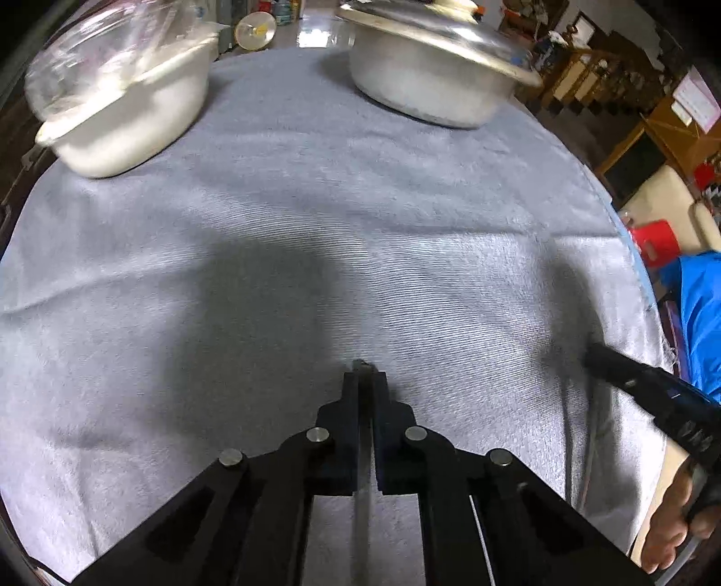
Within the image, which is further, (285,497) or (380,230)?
(380,230)

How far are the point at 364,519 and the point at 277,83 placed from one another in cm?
37.3

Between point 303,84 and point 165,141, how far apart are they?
15.6 cm

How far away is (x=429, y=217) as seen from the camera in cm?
17.4

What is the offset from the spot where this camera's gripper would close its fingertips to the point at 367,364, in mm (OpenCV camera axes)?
(4, -8, 1)

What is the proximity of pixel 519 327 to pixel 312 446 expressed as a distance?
0.149m

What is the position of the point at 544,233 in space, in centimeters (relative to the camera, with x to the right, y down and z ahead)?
(16.1, -6.6, 19.7)

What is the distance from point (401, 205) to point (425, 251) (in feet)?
0.123

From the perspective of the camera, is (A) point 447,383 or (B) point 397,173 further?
(B) point 397,173

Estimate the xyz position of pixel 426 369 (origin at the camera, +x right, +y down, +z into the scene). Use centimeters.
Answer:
(3.5, 3.2, 13.9)

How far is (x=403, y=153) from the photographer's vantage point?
0.639 feet

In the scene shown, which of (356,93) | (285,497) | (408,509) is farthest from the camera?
(356,93)

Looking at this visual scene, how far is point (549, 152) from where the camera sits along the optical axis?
0.272 meters

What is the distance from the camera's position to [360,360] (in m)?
0.134

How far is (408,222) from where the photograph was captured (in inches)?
6.66

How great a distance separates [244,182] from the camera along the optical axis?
159 millimetres

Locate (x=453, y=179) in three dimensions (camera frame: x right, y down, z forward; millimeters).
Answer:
(75, -104, 195)

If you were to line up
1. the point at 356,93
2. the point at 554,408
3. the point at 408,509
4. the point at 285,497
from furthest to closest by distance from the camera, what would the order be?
the point at 356,93 > the point at 554,408 > the point at 408,509 > the point at 285,497

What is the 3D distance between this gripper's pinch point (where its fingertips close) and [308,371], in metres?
0.025

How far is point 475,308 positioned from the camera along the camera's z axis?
15.7cm

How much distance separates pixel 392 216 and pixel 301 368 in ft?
0.353

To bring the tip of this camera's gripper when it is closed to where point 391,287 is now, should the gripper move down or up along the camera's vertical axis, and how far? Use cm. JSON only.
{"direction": "up", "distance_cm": 4.6}

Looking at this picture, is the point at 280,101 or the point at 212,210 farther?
the point at 280,101

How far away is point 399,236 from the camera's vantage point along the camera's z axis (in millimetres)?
164

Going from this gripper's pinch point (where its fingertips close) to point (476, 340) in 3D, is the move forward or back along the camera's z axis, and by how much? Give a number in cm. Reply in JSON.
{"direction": "forward", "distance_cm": 1.9}

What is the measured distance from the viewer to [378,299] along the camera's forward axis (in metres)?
0.147

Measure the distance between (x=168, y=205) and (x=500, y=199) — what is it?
0.835 feet
